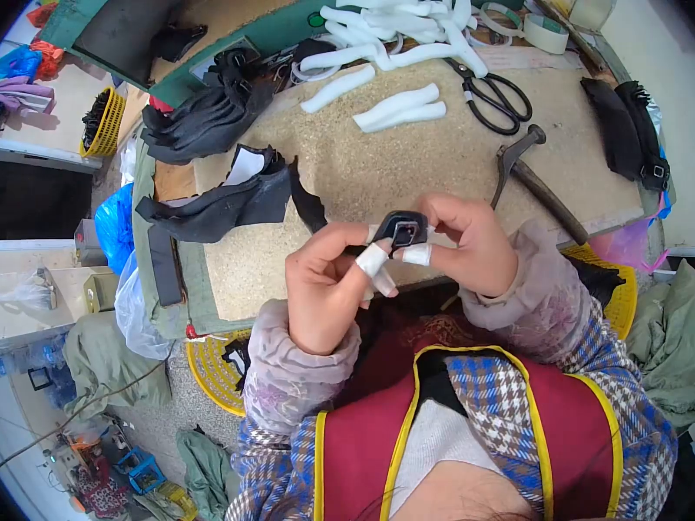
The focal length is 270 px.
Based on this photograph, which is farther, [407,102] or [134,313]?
[134,313]

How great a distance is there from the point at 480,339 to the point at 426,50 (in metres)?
0.403

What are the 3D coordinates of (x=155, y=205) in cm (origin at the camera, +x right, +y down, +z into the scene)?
(-24.7, -7.1, 27.3)

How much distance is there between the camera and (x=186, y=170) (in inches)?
16.47

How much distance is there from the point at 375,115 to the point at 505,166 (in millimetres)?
179

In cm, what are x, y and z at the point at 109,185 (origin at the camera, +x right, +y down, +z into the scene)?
(-193.8, -61.4, 145.1)

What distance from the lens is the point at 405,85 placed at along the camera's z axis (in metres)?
0.315

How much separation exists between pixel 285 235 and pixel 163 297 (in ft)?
0.949

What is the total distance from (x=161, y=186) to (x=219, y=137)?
0.227 m

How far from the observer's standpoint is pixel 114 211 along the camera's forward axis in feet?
2.057

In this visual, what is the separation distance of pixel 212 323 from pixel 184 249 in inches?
5.57

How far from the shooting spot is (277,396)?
0.209 metres

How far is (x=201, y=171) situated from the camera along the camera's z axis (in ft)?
1.243

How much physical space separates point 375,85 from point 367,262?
284 mm

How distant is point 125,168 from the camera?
597mm

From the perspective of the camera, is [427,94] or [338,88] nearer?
[427,94]

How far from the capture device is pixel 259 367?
0.649 feet

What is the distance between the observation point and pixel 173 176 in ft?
1.399

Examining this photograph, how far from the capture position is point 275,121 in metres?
0.355

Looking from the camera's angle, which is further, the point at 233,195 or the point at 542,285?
the point at 233,195

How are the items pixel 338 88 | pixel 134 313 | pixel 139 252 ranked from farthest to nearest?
pixel 134 313 → pixel 139 252 → pixel 338 88

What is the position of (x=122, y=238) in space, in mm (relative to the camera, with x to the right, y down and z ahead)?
(-747, -73, 649)

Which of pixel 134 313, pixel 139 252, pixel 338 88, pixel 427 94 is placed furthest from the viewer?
pixel 134 313
